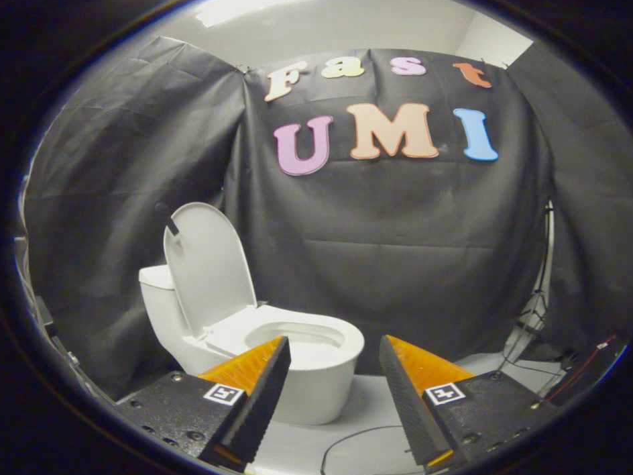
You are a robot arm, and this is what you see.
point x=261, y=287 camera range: 841 mm.
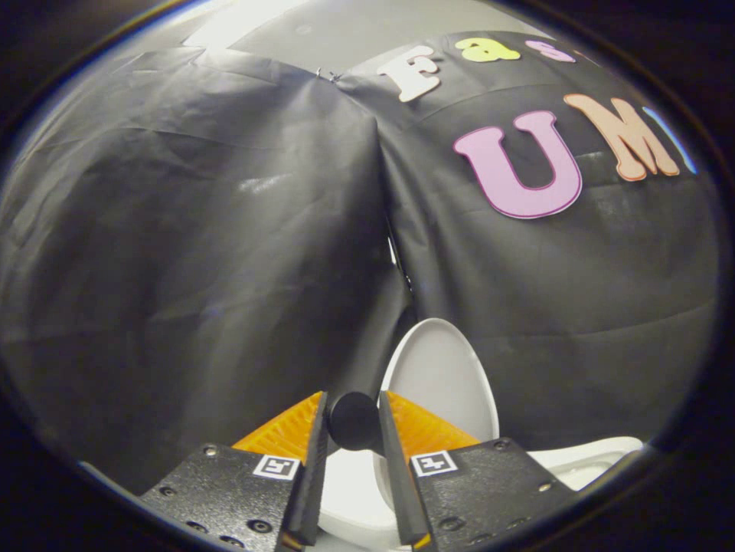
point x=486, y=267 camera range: 441 mm.
